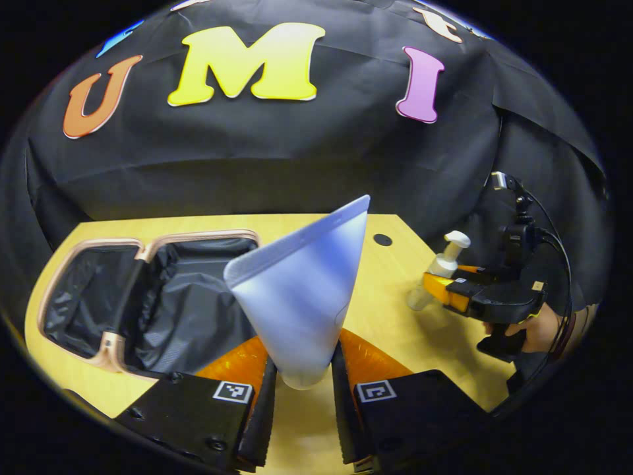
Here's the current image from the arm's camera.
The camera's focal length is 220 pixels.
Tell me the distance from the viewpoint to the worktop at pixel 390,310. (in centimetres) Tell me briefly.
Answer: Close to 34.6 centimetres.
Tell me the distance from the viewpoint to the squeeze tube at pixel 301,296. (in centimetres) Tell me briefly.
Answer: Close to 7.0 centimetres.
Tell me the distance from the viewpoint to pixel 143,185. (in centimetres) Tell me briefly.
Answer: Close to 38.4 centimetres.
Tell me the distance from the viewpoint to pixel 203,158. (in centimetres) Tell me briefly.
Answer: Close to 39.9 centimetres.
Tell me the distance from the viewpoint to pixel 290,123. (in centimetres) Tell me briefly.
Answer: Close to 39.8 centimetres.
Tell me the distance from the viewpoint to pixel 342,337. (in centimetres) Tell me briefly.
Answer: Close to 12.1 centimetres.
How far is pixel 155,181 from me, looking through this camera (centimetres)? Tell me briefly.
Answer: Looks like 39.4 centimetres.
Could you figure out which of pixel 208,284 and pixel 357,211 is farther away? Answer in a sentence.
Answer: Pixel 208,284 is the farther one.
